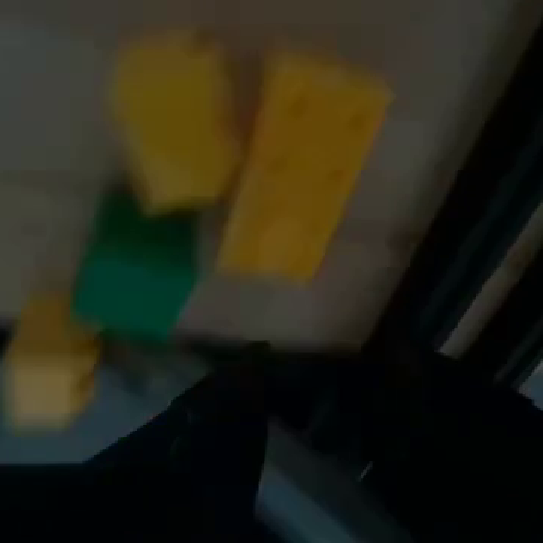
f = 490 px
Operator: What's the tool-frame vertical offset between the gripper's line and the yellow block at <323, 99>? Roughly is fine. Write numbers in words.
Robot: Fifty-four millimetres up
Operator: How far to go forward till I'm level with the yellow block at <323, 99>? Roughly is fine. Write numbers in words.
Robot: Thirty-eight millimetres
